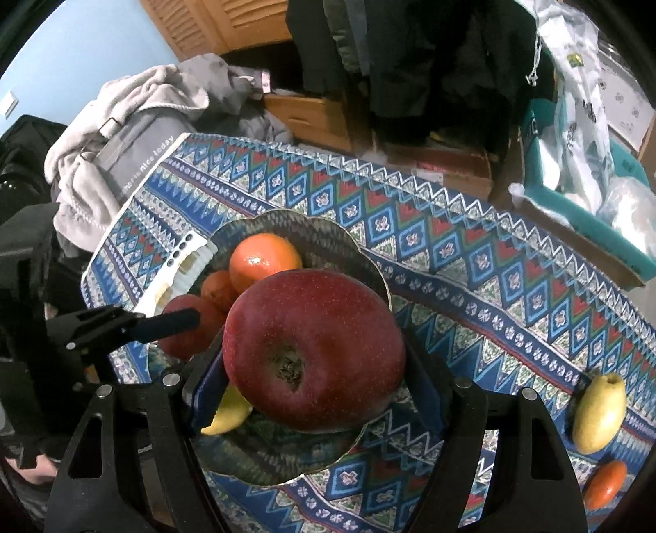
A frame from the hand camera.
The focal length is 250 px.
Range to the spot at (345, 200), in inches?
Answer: 10.3 inches.
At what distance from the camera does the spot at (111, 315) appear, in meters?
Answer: 0.139 meters.
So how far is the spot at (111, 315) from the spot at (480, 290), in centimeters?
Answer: 28.9 centimeters.
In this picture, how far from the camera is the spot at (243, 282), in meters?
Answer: 0.213 meters.
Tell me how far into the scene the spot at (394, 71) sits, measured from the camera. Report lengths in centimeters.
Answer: 29.3 centimeters.
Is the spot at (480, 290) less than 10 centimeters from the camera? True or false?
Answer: False.
